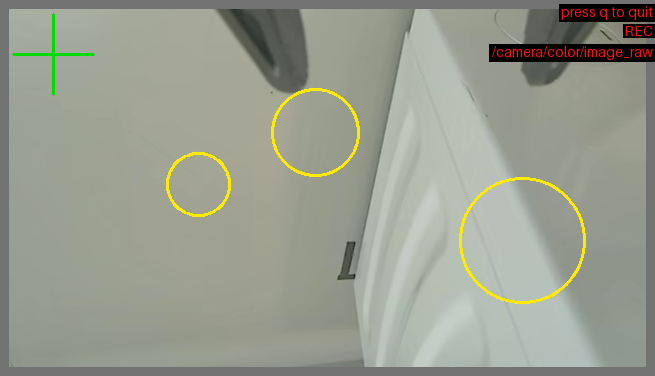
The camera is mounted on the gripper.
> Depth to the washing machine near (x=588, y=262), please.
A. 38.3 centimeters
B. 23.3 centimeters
B
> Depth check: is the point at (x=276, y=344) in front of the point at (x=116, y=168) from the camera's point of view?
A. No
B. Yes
A
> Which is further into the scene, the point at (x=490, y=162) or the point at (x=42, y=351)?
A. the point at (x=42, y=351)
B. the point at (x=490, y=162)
A
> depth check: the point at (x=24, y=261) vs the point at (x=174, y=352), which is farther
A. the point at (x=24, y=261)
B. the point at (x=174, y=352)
B
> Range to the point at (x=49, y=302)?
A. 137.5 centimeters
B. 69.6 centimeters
B
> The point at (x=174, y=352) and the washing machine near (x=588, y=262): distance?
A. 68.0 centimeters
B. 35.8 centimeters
A
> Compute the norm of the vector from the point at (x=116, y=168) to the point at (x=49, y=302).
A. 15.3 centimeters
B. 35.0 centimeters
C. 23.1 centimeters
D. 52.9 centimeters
C
